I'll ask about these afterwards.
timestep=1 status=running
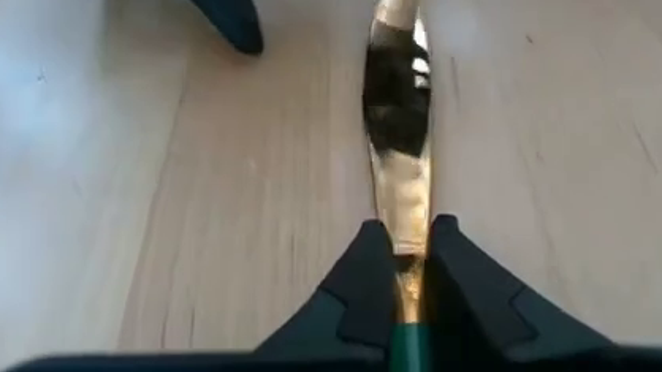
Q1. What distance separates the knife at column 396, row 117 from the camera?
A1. Roughly 4.8 inches.

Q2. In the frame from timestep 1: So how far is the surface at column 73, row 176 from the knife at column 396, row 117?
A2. Roughly 3.4 inches.

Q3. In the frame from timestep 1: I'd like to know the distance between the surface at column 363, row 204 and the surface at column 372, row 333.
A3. Roughly 2.2 inches.

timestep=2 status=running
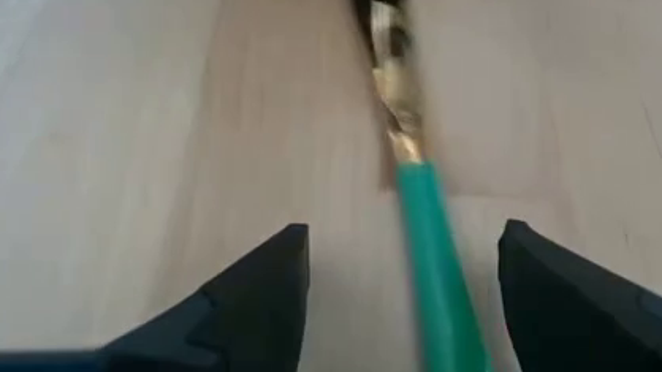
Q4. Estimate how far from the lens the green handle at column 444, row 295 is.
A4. Roughly 4.6 inches.

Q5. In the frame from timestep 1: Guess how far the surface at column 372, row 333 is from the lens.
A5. Roughly 2.5 inches.

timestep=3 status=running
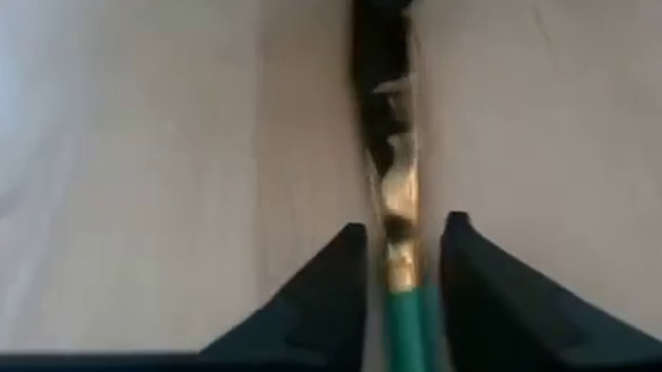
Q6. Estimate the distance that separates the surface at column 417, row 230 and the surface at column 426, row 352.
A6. Roughly 0.8 inches.

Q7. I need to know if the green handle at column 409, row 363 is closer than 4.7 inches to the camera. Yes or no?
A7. Yes.

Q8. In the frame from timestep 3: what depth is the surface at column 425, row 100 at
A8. Roughly 4.1 inches.

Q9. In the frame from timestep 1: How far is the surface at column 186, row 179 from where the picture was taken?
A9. Roughly 5.3 inches.

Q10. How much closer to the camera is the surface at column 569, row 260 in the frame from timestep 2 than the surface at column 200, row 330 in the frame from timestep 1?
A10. 1.2 inches.

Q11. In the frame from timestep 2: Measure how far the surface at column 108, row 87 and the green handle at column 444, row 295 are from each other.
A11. Roughly 4.1 inches.

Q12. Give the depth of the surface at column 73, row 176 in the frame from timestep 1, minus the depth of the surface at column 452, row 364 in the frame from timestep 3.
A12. 2.1 inches.

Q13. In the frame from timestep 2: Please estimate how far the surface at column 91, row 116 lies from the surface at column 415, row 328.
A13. Roughly 3.9 inches.

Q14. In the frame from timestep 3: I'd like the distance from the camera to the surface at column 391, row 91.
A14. Roughly 4.1 inches.

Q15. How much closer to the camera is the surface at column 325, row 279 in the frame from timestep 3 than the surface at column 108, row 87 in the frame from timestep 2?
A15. 2.5 inches.

